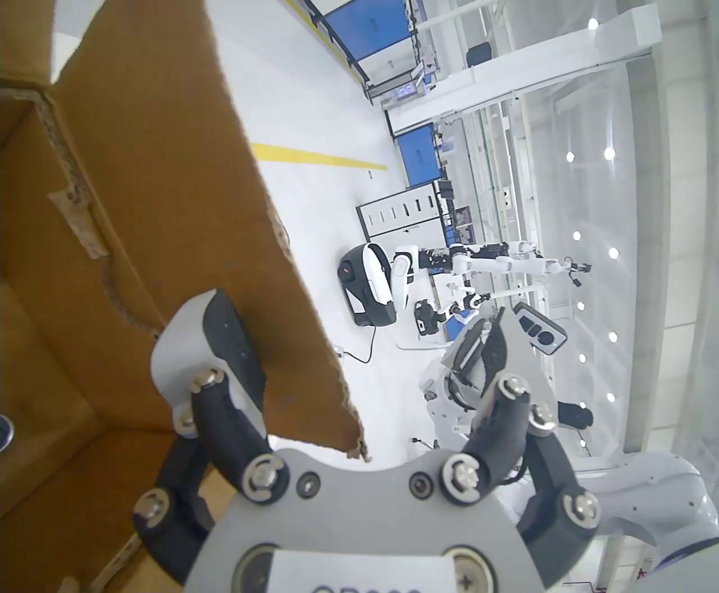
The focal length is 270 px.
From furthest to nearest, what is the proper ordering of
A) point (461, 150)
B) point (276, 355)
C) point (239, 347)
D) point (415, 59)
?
point (461, 150)
point (415, 59)
point (276, 355)
point (239, 347)

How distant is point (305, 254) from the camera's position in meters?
1.826

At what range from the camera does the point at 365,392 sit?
2311mm

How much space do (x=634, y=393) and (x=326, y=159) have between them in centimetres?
794.1

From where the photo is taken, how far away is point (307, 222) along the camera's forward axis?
1.928 m

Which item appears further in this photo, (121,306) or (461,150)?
(461,150)

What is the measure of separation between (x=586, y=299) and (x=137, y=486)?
8147mm

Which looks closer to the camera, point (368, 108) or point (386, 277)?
point (386, 277)

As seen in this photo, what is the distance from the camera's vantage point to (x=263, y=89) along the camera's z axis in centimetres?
166.3

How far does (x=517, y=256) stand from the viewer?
195.3 centimetres

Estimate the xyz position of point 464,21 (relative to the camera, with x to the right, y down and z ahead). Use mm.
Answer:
(1763, -4974, 4470)

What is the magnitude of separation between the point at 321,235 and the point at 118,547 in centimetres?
206.8

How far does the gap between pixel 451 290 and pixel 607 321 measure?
12.461 feet

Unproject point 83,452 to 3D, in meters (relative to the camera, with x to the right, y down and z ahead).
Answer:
(-0.233, 0.129, 0.202)

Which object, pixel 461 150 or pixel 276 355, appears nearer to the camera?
pixel 276 355

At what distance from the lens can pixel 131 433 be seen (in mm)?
209

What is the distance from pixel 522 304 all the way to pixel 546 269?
5.683 feet

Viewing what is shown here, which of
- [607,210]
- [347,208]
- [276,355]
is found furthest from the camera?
[607,210]

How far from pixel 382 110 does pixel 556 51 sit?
9.596 ft

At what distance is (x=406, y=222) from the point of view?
9.532 ft

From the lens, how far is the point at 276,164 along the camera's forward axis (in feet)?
5.481

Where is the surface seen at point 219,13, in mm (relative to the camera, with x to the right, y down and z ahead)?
(-821, -1590, 1368)

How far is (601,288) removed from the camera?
5.735 metres
